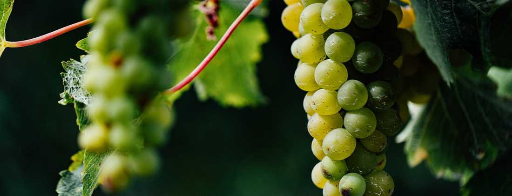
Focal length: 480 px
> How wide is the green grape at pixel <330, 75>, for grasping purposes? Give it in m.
0.013 metres
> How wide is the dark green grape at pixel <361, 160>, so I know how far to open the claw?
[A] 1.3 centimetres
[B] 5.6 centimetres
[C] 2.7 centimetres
A
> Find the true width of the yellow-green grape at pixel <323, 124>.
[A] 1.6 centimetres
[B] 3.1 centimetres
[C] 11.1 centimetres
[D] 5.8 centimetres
A
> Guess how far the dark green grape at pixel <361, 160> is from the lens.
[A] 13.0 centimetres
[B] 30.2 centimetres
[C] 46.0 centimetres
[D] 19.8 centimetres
D
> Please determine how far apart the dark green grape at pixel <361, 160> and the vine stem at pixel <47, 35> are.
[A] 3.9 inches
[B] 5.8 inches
B
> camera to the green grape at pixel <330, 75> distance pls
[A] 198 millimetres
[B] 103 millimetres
A
